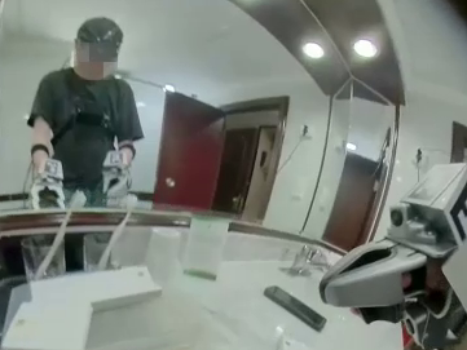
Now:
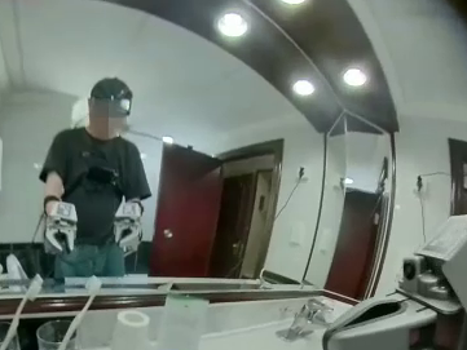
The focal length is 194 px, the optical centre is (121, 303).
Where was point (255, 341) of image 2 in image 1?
[262, 271]
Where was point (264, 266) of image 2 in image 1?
[264, 218]
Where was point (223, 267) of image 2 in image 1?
hidden
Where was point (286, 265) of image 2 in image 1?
[286, 218]
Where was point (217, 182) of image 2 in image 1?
[220, 134]
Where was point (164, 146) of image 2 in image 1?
[167, 94]
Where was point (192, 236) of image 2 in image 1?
[193, 187]
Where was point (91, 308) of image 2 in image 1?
[128, 224]
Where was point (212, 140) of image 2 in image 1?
[216, 91]
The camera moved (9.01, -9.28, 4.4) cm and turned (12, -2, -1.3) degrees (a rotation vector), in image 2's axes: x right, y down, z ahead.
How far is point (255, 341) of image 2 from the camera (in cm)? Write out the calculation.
Same point in image 1: (262, 271)
Lens distortion: too large to triangulate
Depth by eye ≈ 51.9 cm
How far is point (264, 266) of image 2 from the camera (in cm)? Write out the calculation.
Same point in image 1: (264, 218)
Lens distortion: too large to triangulate
Depth by eye ≈ 137.3 cm
